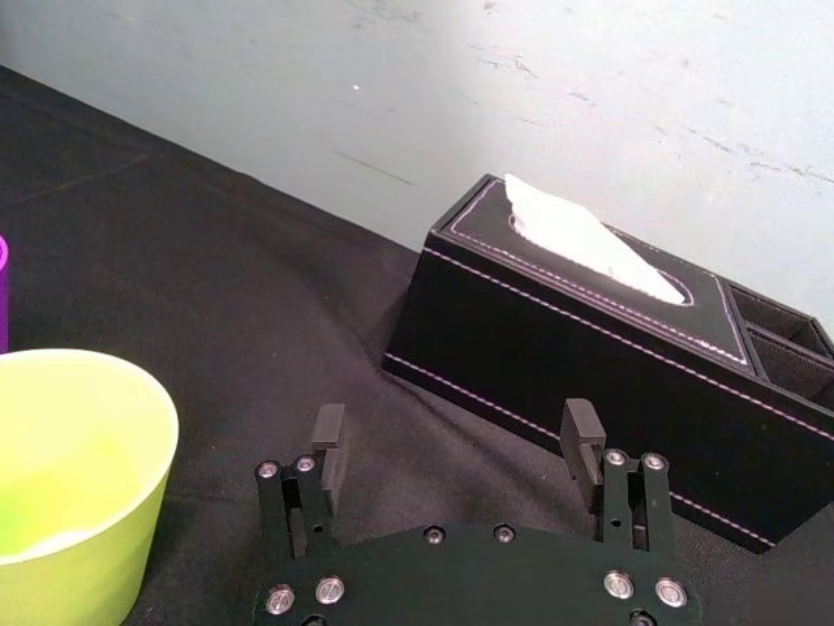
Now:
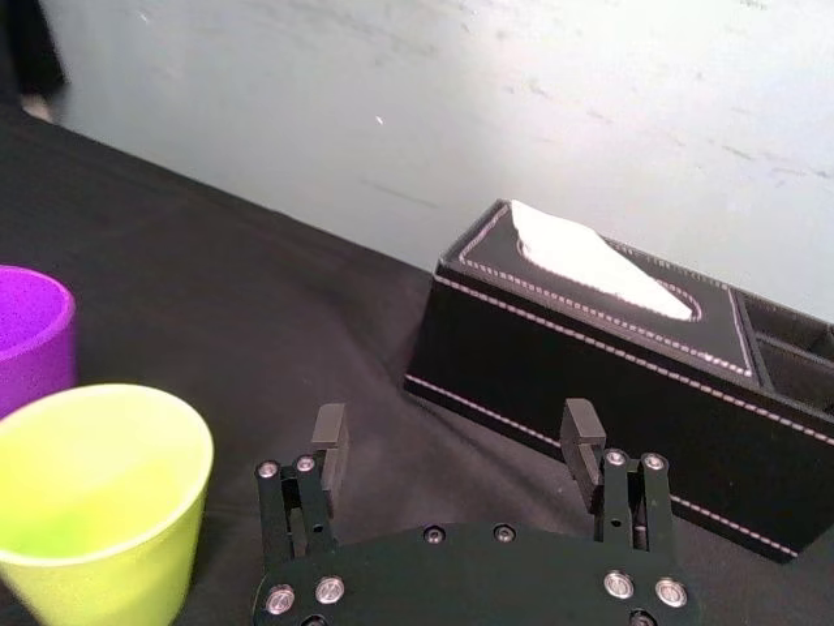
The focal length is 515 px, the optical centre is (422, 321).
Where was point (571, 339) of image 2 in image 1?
[566, 320]
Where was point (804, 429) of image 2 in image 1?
[796, 421]
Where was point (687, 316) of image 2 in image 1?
[680, 302]
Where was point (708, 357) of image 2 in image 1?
[704, 345]
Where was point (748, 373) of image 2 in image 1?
[743, 362]
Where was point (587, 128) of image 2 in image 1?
[570, 110]
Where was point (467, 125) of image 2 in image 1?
[448, 99]
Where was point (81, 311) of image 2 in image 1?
[18, 266]
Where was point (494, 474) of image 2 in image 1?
[477, 459]
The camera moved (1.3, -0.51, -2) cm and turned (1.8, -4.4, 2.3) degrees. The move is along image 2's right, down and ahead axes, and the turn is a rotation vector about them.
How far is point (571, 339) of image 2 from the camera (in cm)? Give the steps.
In image 1: (566, 320)
Lens distortion: small
Corrected for the turn = (566, 320) rotated by (-1.8, 4.4, -2.3) degrees = (610, 330)
Disparity in x = 610 - 571 = 39 px
Pixels from centre = 610 - 422 = 188 px
Depth = (focal length * move right - pixels from centre * move ahead) / disparity = (515 * 1.3 - 188 * (-2)) / 39 = (669.5 - (-376)) / 39 = 1045.5 / 39 = 26.8 cm
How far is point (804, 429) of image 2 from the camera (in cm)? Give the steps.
In image 1: (796, 421)
Lens distortion: small
Corrected for the turn = (796, 421) rotated by (-1.8, 4.4, -2.3) degrees = (867, 428)
Disparity in x = 867 - 804 = 63 px
Pixels from centre = 867 - 422 = 445 px
Depth = (focal length * move right - pixels from centre * move ahead) / disparity = (515 * 1.3 - 445 * (-2)) / 63 = (669.5 - (-890)) / 63 = 1559.5 / 63 = 24.8 cm
